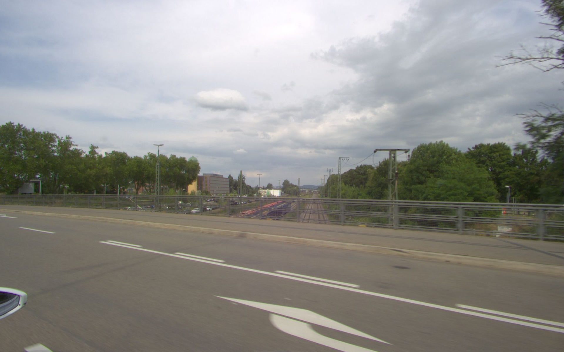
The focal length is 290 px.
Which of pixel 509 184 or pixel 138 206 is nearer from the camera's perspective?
pixel 138 206

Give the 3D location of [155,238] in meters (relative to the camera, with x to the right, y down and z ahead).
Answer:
(-4.07, 1.77, 9.24)

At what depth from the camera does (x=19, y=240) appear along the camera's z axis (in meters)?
8.41

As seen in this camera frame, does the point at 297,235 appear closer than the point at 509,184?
Yes

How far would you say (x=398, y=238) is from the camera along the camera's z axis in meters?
8.97

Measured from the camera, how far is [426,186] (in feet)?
162

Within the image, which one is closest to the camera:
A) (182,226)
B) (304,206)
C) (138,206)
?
(182,226)

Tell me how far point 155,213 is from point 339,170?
59771 mm

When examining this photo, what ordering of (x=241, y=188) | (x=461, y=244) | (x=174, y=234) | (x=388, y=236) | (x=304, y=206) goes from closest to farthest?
1. (x=461, y=244)
2. (x=388, y=236)
3. (x=174, y=234)
4. (x=304, y=206)
5. (x=241, y=188)

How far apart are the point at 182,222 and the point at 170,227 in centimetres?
93

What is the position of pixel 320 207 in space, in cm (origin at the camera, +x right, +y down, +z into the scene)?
(159, 107, 1212)

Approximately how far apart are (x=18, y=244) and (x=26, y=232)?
248 centimetres

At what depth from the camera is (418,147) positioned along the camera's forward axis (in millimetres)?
57569

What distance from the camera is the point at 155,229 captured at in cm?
1141

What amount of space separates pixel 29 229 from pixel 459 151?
199 feet

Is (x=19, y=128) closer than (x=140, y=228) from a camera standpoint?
No

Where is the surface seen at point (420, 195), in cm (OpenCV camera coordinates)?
(2342, 234, 4892)

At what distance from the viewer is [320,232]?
10.0 m

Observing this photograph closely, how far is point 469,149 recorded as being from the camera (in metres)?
67.8

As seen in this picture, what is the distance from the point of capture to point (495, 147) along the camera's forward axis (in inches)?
2430

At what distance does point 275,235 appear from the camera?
9.47 metres

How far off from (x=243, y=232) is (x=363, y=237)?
397 cm

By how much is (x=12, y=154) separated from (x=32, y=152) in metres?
3.90
